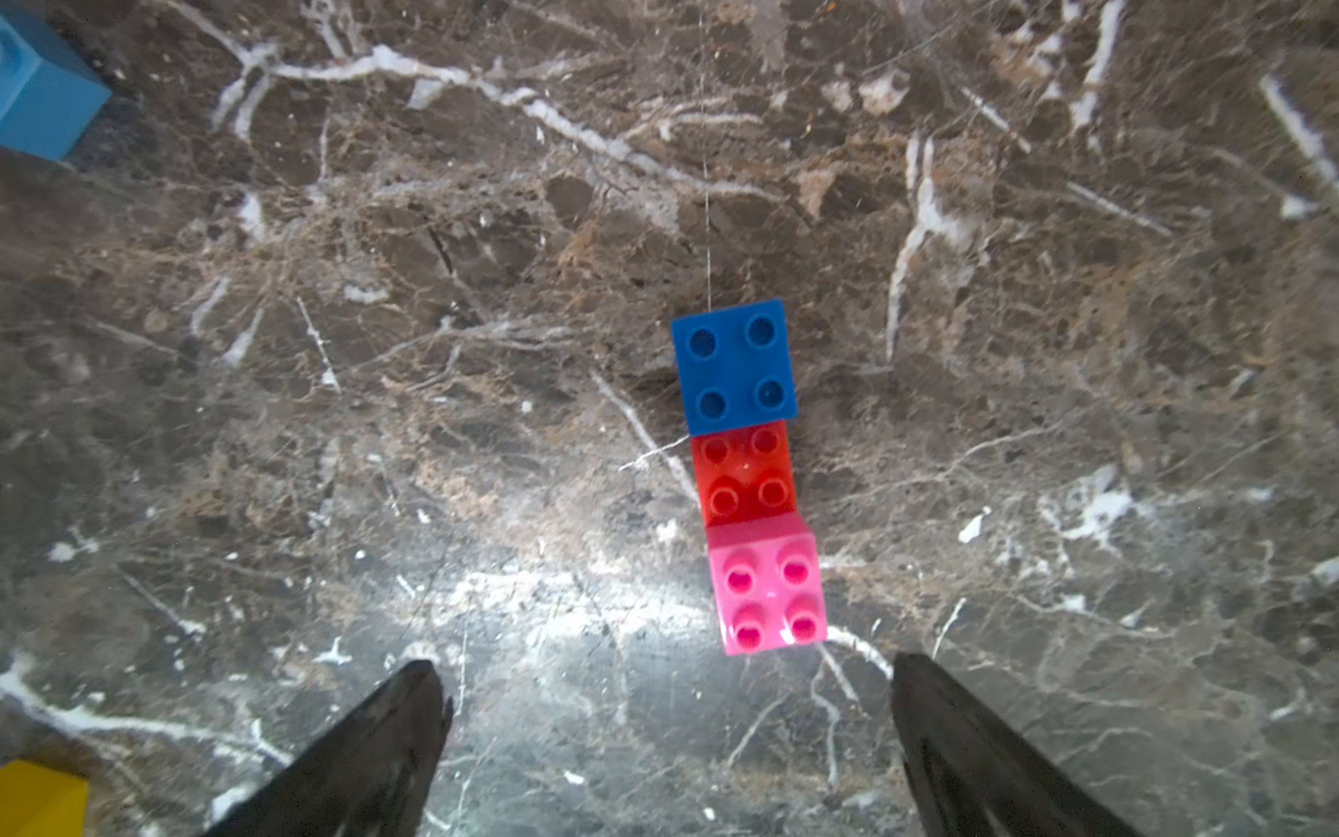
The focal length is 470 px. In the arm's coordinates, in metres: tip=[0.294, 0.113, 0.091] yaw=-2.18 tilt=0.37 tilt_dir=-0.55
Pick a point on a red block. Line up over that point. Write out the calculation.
Red block: at (747, 471)
Going straight down, the gripper lands at: (675, 536)
Gap right in the picture ≈ 0.024 m
Gap up in the picture ≈ 0.027 m
Picture right, in the arm's axes = (cos(yaw), sin(yaw)) = (cos(-2.18), sin(-2.18)) = (-0.572, -0.820)
Picture up, in the arm's axes = (-sin(yaw), cos(yaw)) = (0.820, -0.572)
Move = gap right × picture right + gap up × picture up = 0.024 × (-0.572, -0.820) + 0.027 × (0.820, -0.572) = (0.008, -0.035) m
Target = tip + move = (0.294, 0.113) + (0.008, -0.035) = (0.302, 0.078) m
Distance to move = √(0.008² + (-0.035)²) = 0.036 m
Lined up already (within 0.02 m)? 0.036 ≥ 0.02, so no
